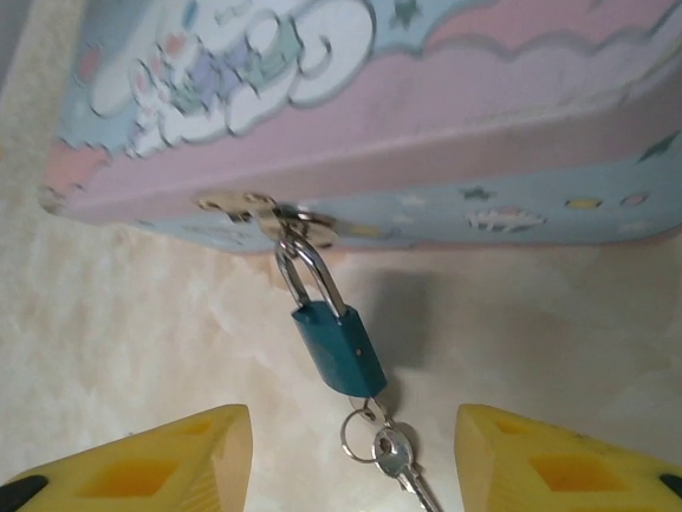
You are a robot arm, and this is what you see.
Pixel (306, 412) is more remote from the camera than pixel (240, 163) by 7 cm.
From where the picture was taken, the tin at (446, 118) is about 6 cm away.
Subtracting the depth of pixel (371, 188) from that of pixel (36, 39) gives 39 cm.
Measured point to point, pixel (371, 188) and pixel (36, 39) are 55 cm apart.
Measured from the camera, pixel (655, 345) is 10 cm away.
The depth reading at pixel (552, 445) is 7 cm.
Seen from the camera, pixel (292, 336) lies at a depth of 17 cm.
